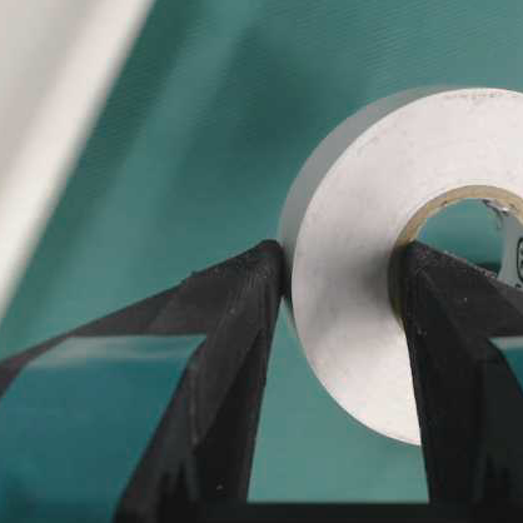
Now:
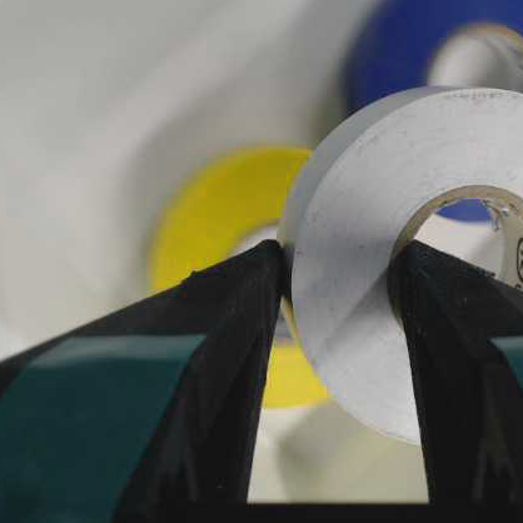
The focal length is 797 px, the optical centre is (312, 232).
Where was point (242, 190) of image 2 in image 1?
out of view
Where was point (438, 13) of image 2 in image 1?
out of view
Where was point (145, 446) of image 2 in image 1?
on the gripper
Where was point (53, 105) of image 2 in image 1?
out of view
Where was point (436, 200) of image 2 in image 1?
moved
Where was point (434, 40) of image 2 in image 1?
out of view
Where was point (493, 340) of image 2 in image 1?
on the gripper
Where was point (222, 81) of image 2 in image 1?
out of view
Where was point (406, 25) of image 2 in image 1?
out of view
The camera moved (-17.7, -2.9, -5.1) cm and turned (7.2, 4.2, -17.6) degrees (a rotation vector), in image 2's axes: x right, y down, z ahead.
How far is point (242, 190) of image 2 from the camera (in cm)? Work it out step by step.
Same point in image 1: out of view, so can't triangulate
Depth by eye: about 21.5 cm
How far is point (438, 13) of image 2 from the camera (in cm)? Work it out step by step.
Same point in image 1: out of view, so can't triangulate
Depth by eye: about 21.9 cm
